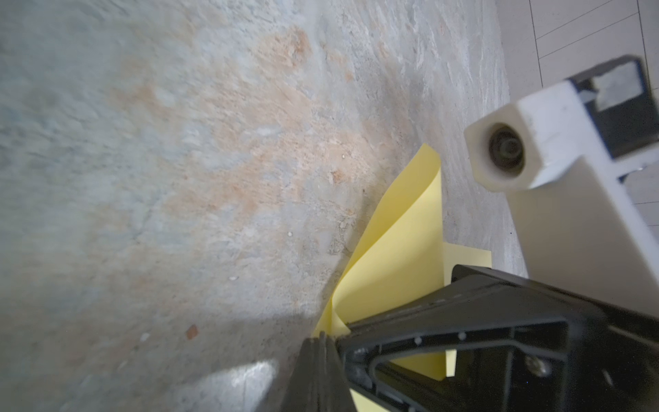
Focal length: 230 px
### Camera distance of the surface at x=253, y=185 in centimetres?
Depth: 8.0 centimetres.

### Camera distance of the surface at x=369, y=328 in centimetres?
Depth: 9.7 centimetres.

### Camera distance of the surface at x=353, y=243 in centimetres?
Depth: 10.8 centimetres.

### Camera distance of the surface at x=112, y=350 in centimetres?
Depth: 5.5 centimetres.

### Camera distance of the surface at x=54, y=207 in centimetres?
Depth: 5.1 centimetres.

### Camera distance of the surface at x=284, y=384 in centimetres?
Depth: 7.9 centimetres.

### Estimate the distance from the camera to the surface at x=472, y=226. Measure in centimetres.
21.6 centimetres, roughly.

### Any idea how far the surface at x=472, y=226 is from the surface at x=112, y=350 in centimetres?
Roughly 25.2 centimetres.

